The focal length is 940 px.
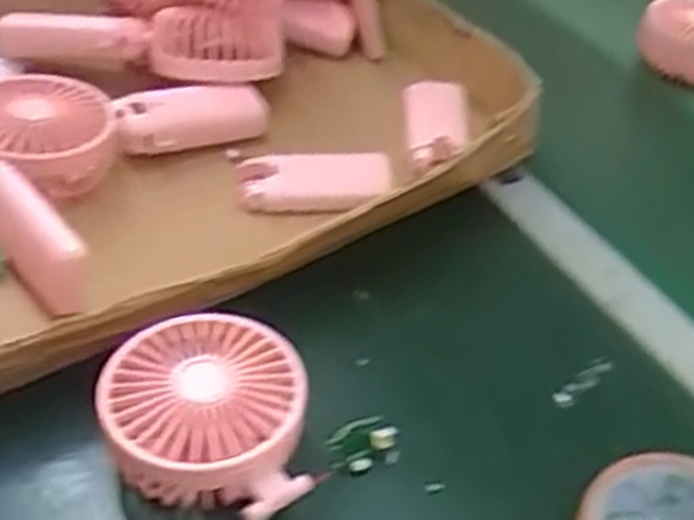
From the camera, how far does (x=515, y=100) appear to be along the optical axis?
0.600 m

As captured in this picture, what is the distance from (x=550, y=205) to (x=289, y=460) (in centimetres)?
25.3

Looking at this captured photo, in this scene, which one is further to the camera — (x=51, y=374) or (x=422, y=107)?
(x=422, y=107)

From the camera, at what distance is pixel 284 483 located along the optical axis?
40.9 cm

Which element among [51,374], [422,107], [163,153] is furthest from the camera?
[422,107]

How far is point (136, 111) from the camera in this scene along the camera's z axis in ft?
1.915

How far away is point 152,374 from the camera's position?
42.4cm

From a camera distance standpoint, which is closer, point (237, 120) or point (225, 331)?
point (225, 331)

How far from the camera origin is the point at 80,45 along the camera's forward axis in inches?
24.25

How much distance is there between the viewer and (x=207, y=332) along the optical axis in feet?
1.482

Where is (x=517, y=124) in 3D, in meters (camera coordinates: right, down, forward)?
(0.107, -0.085, 0.580)

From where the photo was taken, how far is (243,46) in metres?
0.644

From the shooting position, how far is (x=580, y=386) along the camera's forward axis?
0.495 meters

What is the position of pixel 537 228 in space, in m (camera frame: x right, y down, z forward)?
(0.118, -0.019, 0.573)

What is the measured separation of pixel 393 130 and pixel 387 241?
0.453 ft

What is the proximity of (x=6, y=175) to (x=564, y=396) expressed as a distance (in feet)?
1.026

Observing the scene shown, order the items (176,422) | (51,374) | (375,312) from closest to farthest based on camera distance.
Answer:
(176,422)
(51,374)
(375,312)

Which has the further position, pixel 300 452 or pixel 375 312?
pixel 375 312

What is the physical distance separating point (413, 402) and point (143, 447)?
0.453 ft

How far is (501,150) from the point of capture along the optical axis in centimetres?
58.3

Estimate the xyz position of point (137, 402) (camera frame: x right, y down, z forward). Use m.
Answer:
(-0.090, 0.062, 0.416)

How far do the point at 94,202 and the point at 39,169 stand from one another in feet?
0.139

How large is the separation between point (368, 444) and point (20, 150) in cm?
24.8
